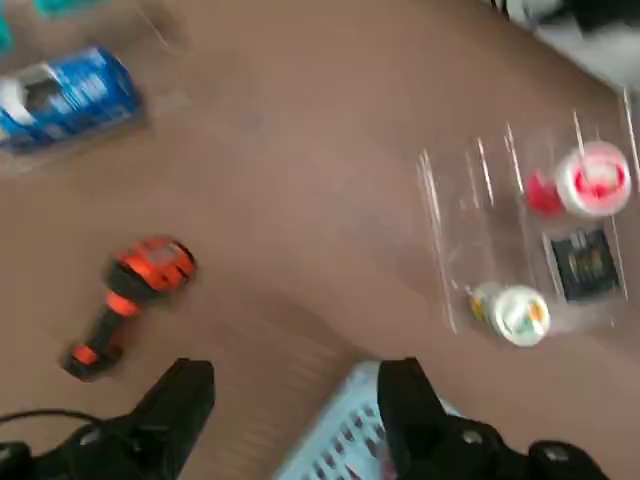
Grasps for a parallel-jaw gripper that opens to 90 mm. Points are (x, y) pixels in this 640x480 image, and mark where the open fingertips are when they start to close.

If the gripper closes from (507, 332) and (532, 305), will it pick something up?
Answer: No

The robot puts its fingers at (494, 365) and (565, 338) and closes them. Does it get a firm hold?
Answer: No

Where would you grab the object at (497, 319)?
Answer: [[496, 343], [525, 279]]

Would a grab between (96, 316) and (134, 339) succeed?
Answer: Yes

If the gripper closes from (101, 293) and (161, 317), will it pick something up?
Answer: Yes

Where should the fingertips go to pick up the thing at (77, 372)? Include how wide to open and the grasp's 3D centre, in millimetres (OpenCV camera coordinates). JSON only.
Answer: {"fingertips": [[103, 299], [150, 318]], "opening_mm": 65, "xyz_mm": [-244, 80, 478]}

